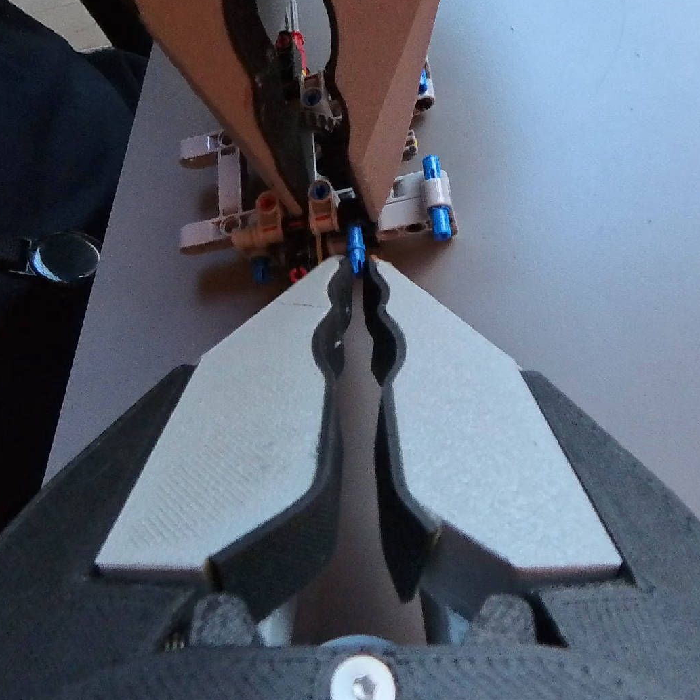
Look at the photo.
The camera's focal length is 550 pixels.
Q1. What distance is the round lanyard clip at (62, 257) from the camera at? Tell me briefly.
A1. About 0.226 m from the camera.

Q2. Say the depth of point (626, 240). Tell me briefly.
A2. Roughly 0.148 m.

Q3. Under 0.2 m from the camera, point (680, 389)? Write 1 for yes and 0 for no.
A3. 1

